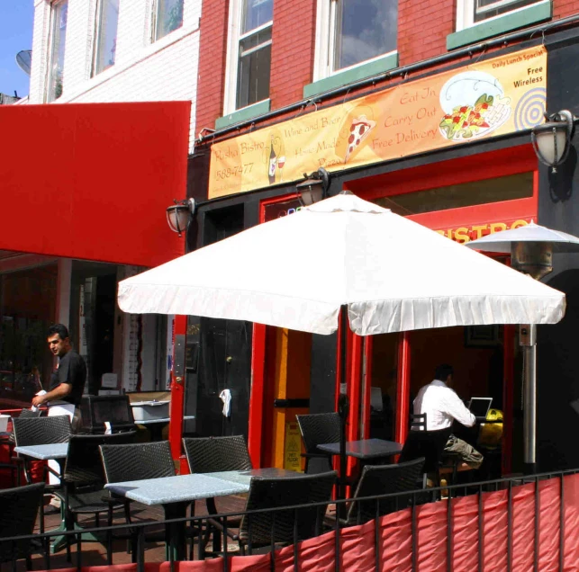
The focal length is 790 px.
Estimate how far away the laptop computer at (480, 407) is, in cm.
800.8
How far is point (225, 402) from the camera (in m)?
9.33
